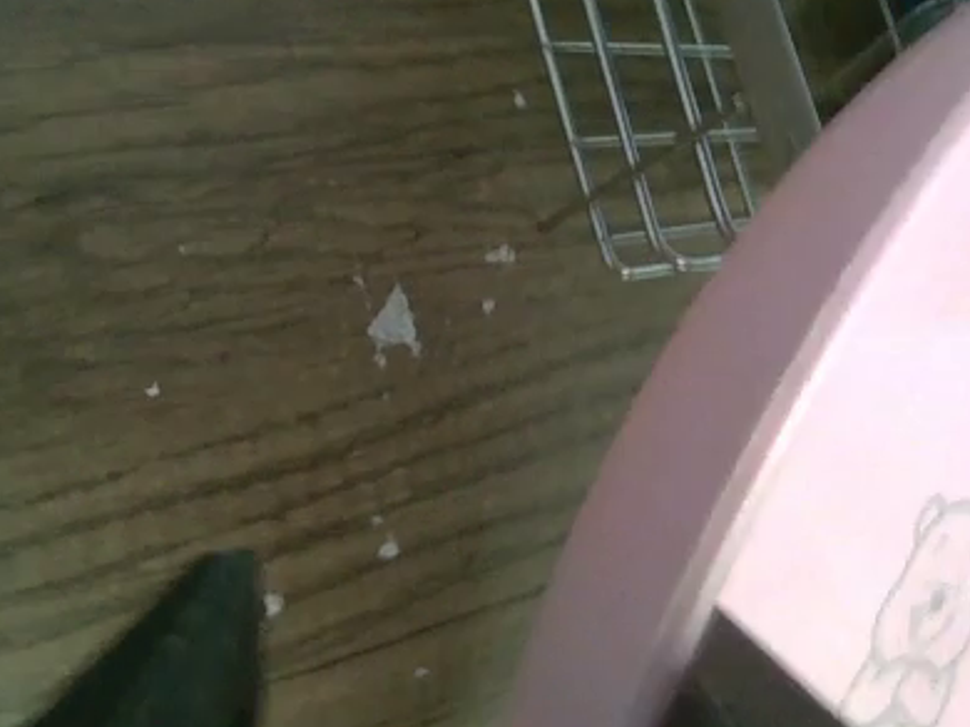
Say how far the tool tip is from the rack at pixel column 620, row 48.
0.271 m
